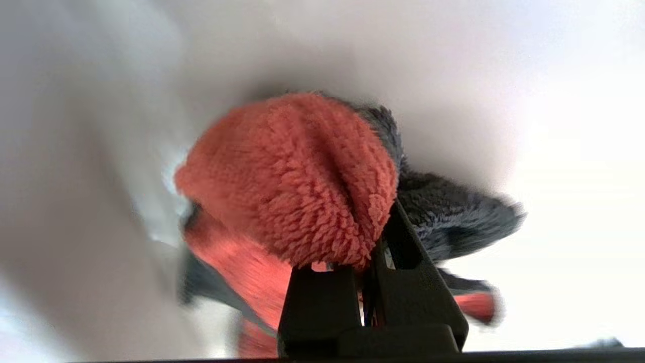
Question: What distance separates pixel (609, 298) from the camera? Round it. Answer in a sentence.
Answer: The camera is separated from pixel (609, 298) by 26cm.

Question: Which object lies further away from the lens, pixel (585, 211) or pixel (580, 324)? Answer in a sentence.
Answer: Of pixel (585, 211) and pixel (580, 324), the more remote from the camera is pixel (580, 324).

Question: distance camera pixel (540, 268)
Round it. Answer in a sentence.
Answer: From the lens, pixel (540, 268) is about 24cm away.

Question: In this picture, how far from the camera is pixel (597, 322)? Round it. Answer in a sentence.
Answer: In this image, the depth of pixel (597, 322) is roughly 28cm.

